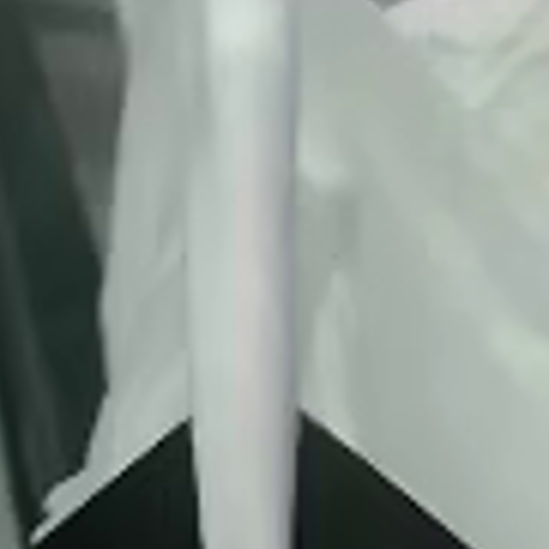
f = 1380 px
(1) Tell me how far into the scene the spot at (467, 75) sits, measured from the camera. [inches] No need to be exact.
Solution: Roughly 25 inches from the viewpoint.
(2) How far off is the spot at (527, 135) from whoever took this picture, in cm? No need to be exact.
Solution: Estimated at 57 centimetres.
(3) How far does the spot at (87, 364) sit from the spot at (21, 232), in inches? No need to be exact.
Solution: Roughly 6 inches.
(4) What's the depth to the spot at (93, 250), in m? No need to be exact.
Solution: 0.82 metres, roughly.
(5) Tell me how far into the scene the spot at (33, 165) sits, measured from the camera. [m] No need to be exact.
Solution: Its depth is about 0.92 metres.
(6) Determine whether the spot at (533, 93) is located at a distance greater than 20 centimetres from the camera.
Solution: yep
